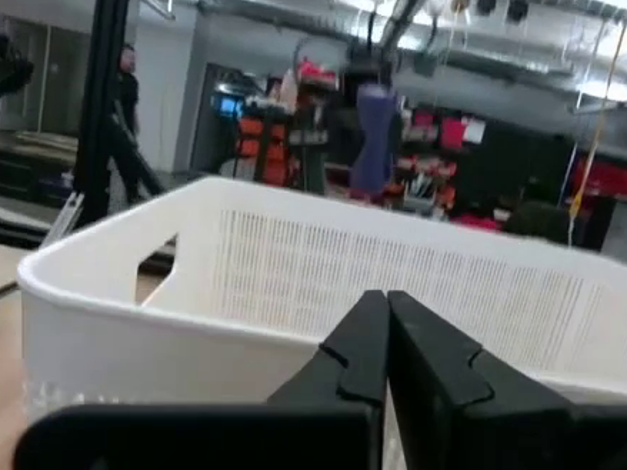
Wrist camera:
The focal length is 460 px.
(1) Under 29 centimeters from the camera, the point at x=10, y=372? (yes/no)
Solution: No.
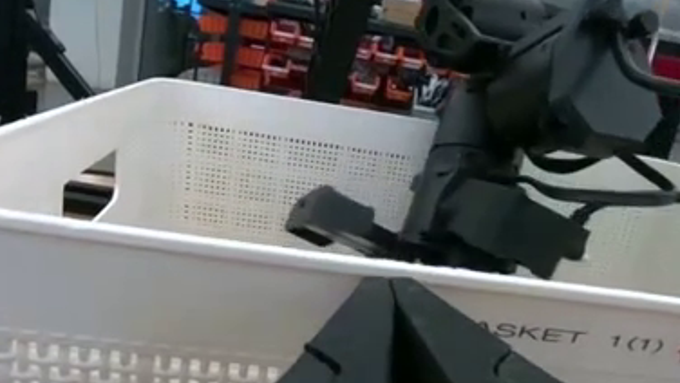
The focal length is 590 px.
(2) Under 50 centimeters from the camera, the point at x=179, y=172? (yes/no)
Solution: Yes.
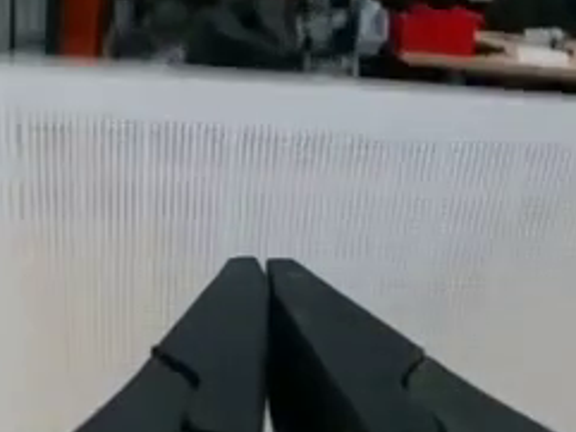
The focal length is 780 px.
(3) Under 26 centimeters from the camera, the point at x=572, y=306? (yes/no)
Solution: No.
